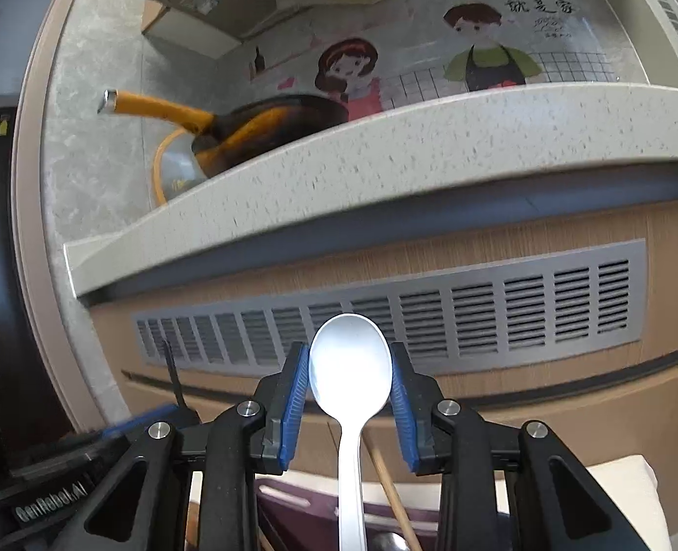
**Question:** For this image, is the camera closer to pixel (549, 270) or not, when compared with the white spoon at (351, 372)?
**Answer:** No

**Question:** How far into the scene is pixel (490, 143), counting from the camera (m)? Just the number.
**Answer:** 0.145

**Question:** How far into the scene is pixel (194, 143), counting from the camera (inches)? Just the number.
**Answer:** 18.2

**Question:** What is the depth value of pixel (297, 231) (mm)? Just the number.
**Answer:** 235

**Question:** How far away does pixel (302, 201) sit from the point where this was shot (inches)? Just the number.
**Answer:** 7.8

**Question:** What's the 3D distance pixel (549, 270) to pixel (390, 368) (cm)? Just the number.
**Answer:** 13.9

